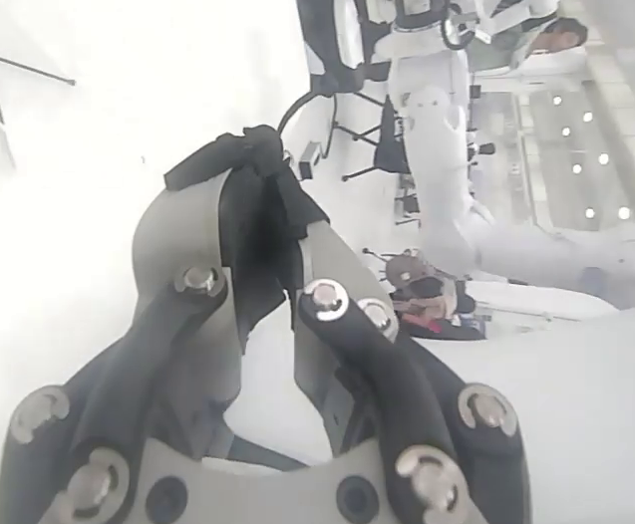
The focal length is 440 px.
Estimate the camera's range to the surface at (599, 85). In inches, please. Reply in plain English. The surface at (599, 85) sits about 215.9 inches away.
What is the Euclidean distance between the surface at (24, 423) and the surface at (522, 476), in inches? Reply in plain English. About 3.1 inches apart.
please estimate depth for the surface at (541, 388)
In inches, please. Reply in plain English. I'd say 18.9 inches.
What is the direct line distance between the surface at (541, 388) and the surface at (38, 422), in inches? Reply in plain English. Roughly 19.2 inches in a straight line.
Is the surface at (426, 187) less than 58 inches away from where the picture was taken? yes
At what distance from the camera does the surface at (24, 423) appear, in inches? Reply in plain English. 2.9 inches.
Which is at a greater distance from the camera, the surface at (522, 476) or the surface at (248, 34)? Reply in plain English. The surface at (248, 34), I'd say.
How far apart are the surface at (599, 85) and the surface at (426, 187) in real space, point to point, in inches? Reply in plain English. Somewhere around 242.4 inches.
